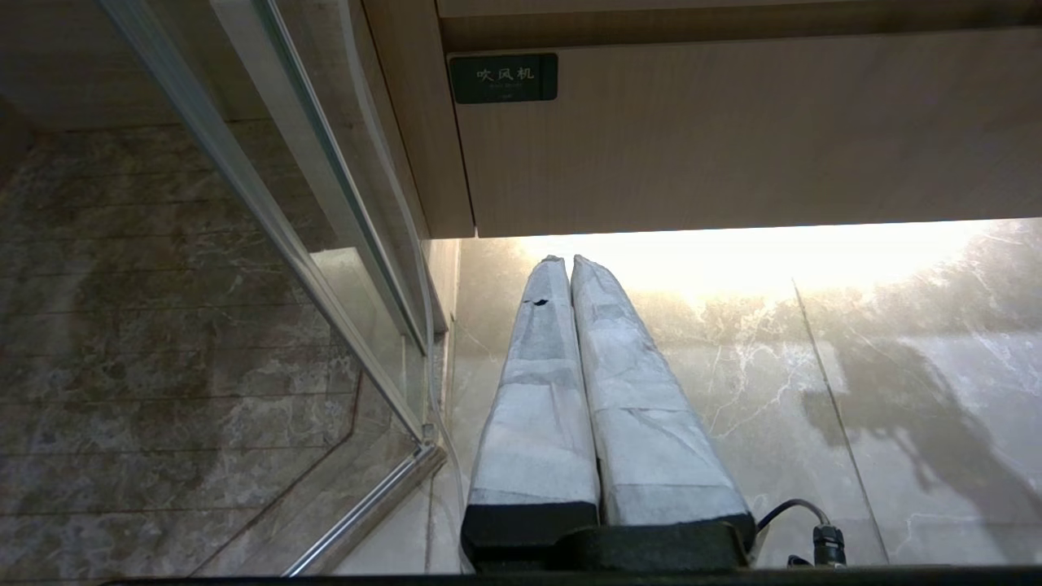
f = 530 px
Find the distance between the label and the camera. In centimetres, please. Roughly is fine. Just the number.
46
How wide do my fingers need to spread to hold the label (centimetres)? Roughly is fine. Just the number.
4
Give an estimate of the overall length of the label. In centimetres, please. Roughly is fine. Just the number.
9
